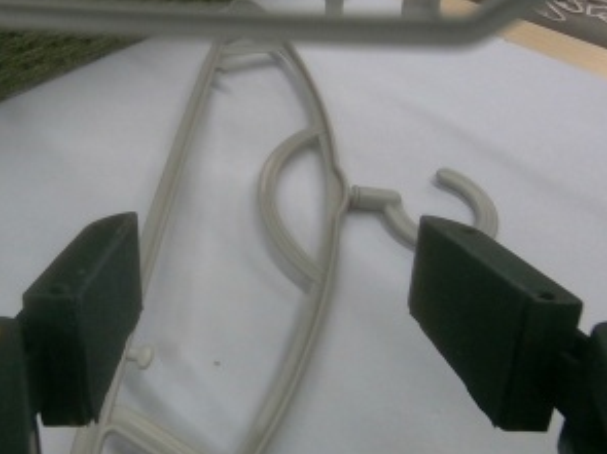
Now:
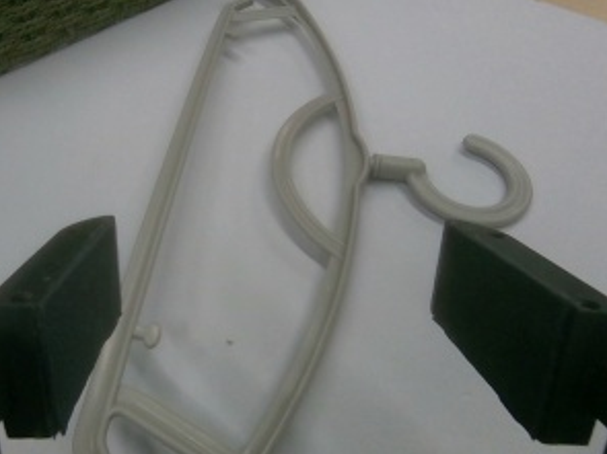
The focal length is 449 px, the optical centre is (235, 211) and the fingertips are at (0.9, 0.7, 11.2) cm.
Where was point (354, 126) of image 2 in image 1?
[336, 158]
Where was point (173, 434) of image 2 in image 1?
[164, 450]
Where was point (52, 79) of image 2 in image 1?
[49, 106]
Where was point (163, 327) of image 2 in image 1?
[155, 349]
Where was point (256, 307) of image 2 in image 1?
[242, 330]
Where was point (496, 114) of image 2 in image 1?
[467, 148]
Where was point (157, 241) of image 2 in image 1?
[149, 266]
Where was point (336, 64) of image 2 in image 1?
[319, 99]
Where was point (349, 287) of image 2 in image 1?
[329, 311]
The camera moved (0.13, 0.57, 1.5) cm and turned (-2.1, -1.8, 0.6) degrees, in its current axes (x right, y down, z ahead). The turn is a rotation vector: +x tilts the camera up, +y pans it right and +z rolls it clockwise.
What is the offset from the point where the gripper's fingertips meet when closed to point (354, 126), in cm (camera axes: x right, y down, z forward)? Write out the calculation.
Match in image 1: (336, 158)
Lens distortion: small
Corrected for the turn = (336, 158) rotated by (2.1, 1.8, -0.6) degrees = (351, 140)
Disparity in y = 140 - 126 = 14 px
Pixels from centre = 140 - 211 = -71 px
Depth = (focal length * move down - pixels from centre * move ahead) / disparity = (449 * 0.57 - (-71) * 1.5) / 14 = (255.93 - (-106.5)) / 14 = 362.43 / 14 = 25.9 cm
Right of the camera = (x - centre x) * depth / focal length = (354 - 235) * 25.9 / 449 = 6.9 cm
Down from the camera = (y - centre y) * depth / focal length = (126 - 211) * 25.9 / 449 = -4.9 cm
From the fingertips = (right, down, depth) - fingertips = (6.9, -4.9, 25.9) - (0.9, 0.7, 11.2) = (6.0, -5.6, 14.7) cm
Would closing now pinch that exact spot? no
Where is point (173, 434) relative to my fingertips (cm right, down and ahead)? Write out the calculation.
Match in image 1: (164, 450)
Lens distortion: small
Corrected for the turn = (164, 450) rotated by (2.1, 1.8, -0.6) degrees = (182, 429)
Disparity in x = 182 - 173 = 9 px, too small to triangulate
Depth ~ 16.6 cm
Right of the camera = (x - centre x) * depth / focal length = (173 - 235) * 16.6 / 449 = -2.3 cm
Down from the camera = (y - centre y) * depth / focal length = (434 - 211) * 16.6 / 449 = 8.2 cm
From the fingertips = (right, down, depth) - fingertips = (-2.3, 8.2, 16.6) - (0.9, 0.7, 11.2) = (-3.2, 7.5, 5.4) cm
Would closing now pinch that exact spot? no
